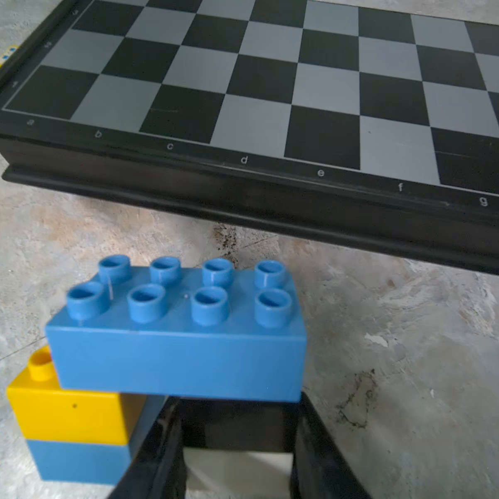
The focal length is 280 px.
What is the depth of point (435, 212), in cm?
13.1
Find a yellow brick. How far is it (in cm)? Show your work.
Location: (58, 414)
Edge pixels: (13, 380), (129, 438)
Span in pixels = √((129 − 13)² + (438 − 380)²) = 130 px
Real span ≈ 3.6 cm
Distance = focal length × real span / span in pixels = 280 × 3.6 / 130 = 7.8 cm
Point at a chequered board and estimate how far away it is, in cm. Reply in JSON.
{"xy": [407, 97], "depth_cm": 16.7}
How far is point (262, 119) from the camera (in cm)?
15.4
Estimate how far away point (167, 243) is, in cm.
15.9
